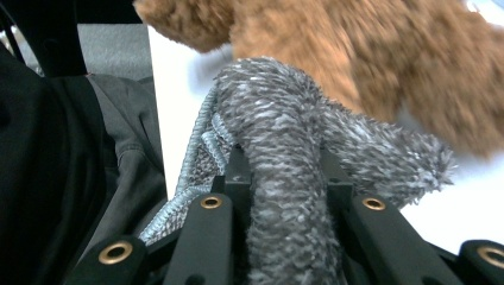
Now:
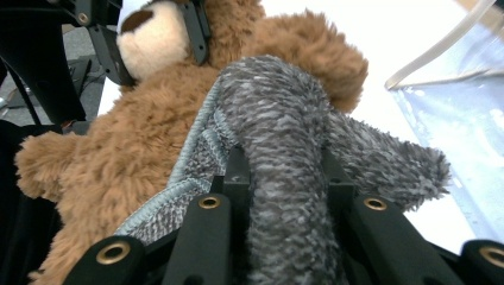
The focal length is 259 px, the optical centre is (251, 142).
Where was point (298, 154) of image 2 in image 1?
moved
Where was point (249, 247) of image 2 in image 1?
on the gripper
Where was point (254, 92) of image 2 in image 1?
moved
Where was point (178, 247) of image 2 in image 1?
on the gripper
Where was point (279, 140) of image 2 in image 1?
moved
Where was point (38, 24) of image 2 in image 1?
out of view
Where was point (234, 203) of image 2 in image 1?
on the gripper
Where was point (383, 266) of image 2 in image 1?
on the gripper
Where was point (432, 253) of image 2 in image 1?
on the gripper
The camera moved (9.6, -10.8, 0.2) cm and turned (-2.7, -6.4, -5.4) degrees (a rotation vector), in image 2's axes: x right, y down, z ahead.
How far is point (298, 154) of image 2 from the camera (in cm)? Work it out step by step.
In image 1: it moved, so can't triangulate
Depth by eye ≈ 7.8 cm
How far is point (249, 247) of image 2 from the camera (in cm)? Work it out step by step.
In image 1: it moves with the camera, so can't triangulate
Depth by eye ≈ 6.8 cm
